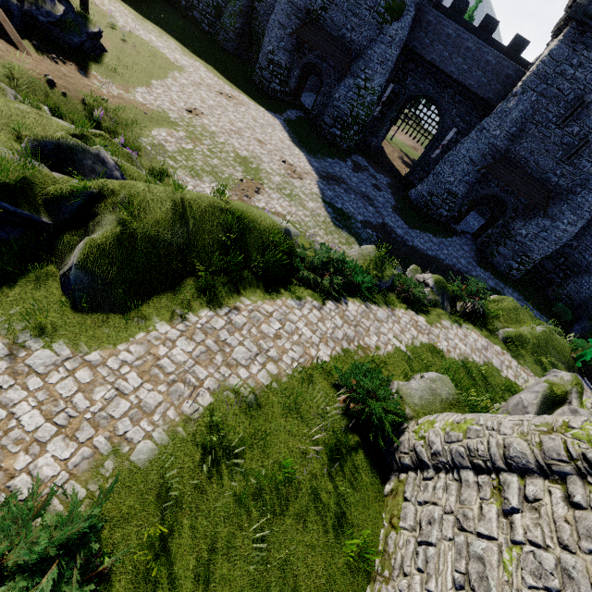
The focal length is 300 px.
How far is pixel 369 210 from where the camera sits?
2236cm

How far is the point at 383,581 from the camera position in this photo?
5492 mm

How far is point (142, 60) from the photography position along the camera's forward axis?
21.4 metres

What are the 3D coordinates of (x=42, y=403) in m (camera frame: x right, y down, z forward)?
(-4.57, 1.94, 5.33)

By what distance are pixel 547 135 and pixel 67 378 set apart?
30578 mm

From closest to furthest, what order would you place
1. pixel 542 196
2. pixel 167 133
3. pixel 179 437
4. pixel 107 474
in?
pixel 107 474, pixel 179 437, pixel 167 133, pixel 542 196

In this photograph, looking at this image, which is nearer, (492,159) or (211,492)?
(211,492)

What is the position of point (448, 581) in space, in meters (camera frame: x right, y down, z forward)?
(2.43, 4.56, 4.73)

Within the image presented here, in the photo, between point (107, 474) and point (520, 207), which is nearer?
point (107, 474)

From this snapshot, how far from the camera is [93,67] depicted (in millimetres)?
17391

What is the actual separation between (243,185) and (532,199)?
73.1 ft

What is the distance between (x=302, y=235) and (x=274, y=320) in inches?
355

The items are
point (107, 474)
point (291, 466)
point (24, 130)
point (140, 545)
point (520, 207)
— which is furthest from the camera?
point (520, 207)

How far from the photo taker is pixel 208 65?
26.1 meters

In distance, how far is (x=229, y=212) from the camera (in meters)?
9.23

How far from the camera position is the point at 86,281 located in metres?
6.66

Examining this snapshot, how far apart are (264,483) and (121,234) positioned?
6.39 metres

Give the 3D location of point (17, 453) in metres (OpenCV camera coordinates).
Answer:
(-4.52, 2.56, 4.80)

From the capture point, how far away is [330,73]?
26312mm

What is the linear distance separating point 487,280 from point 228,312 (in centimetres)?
2341

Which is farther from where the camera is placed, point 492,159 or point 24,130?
point 492,159

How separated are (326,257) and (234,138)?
1398 centimetres

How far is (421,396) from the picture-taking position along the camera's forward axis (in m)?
7.90
